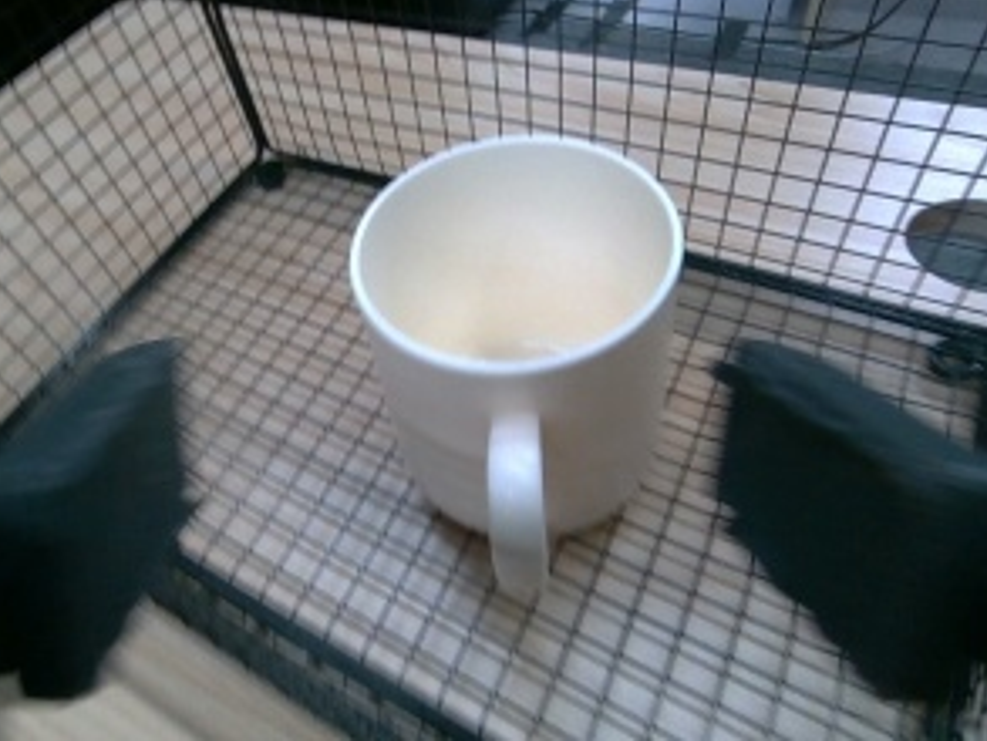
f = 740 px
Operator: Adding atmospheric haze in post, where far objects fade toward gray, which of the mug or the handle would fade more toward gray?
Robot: the mug
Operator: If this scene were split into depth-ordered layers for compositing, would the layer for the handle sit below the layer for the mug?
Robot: no
